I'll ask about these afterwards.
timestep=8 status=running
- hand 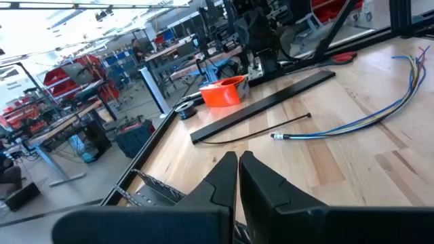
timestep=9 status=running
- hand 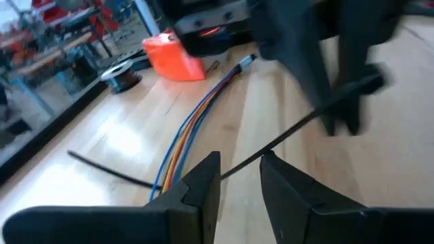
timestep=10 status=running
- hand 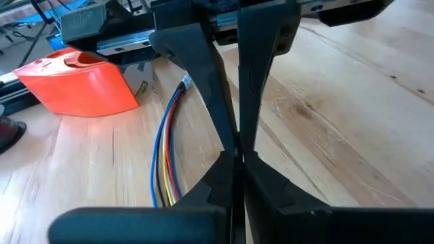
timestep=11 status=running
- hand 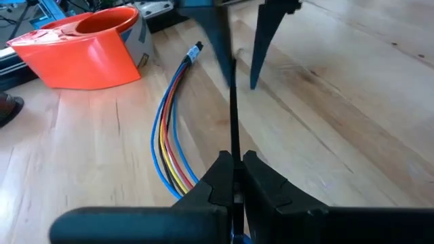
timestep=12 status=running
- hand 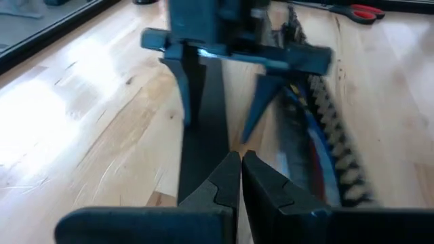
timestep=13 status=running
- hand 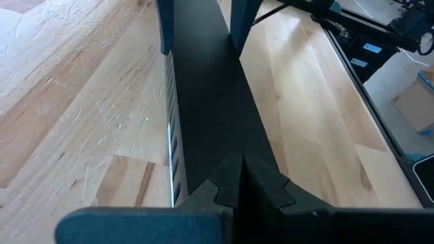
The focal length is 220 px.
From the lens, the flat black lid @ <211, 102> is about 0.12m away.
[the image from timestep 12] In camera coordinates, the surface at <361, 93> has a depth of 0.29m.
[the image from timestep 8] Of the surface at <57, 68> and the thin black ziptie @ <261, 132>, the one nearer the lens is the thin black ziptie @ <261, 132>.
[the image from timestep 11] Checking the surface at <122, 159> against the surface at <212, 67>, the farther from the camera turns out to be the surface at <212, 67>.
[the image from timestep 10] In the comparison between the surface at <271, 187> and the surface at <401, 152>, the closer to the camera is the surface at <271, 187>.
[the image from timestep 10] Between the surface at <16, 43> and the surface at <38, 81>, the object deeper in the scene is the surface at <16, 43>.
